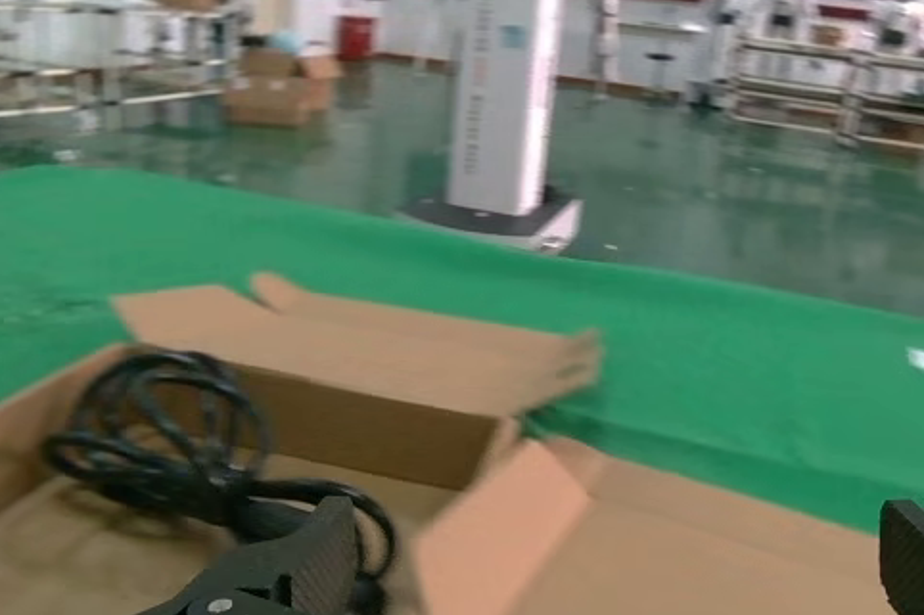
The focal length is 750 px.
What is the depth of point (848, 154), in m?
5.47
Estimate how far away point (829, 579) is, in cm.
38.0
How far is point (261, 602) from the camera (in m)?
0.11
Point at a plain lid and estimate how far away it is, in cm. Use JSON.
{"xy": [443, 363], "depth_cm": 55.7}
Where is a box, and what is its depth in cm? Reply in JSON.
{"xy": [361, 387], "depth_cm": 43.9}
